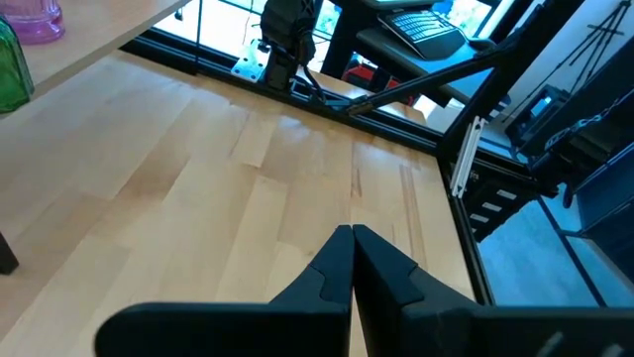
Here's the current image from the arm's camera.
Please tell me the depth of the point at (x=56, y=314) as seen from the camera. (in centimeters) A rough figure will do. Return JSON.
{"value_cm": 26}
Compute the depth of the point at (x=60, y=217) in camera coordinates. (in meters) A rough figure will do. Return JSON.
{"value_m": 0.32}
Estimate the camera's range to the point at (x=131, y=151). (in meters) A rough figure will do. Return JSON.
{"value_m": 0.40}
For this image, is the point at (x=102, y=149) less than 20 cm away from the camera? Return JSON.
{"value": false}
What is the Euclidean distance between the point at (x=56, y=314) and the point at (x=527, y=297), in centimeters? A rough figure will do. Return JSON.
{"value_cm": 208}
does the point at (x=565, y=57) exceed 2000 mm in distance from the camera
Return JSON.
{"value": true}
